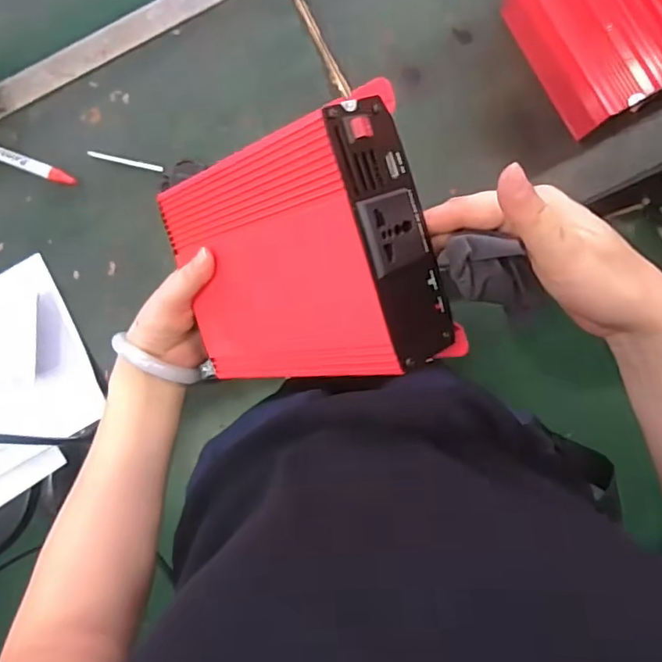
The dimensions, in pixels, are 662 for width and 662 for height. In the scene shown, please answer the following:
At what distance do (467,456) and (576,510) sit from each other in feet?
0.208

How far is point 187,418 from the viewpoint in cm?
60.3

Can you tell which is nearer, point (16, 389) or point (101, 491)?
point (101, 491)

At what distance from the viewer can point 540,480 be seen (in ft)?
0.953

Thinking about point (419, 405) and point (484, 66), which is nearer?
point (419, 405)

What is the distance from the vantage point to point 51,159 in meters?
0.623

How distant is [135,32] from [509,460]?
0.608 m

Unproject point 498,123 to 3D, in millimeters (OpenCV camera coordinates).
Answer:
(190, -242, 639)

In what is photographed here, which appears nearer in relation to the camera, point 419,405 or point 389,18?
point 419,405

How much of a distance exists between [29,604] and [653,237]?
1.380 m

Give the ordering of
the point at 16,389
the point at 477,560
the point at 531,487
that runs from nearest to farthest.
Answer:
the point at 477,560, the point at 531,487, the point at 16,389

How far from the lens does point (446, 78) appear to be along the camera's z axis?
0.627 m

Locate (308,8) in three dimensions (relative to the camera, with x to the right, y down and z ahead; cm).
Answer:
(-2.7, -37.4, 60.8)

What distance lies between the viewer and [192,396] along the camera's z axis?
0.607 m

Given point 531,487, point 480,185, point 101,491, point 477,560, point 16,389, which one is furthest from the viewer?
point 480,185

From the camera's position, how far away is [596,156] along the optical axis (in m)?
0.622

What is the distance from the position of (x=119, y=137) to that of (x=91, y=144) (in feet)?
0.113

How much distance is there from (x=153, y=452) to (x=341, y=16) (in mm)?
515

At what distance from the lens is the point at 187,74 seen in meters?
0.614

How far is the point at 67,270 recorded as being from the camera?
636mm

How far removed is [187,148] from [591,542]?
548mm

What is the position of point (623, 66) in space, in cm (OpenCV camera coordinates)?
(24.5, -22.6, 47.5)

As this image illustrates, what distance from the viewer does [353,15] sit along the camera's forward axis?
612 millimetres
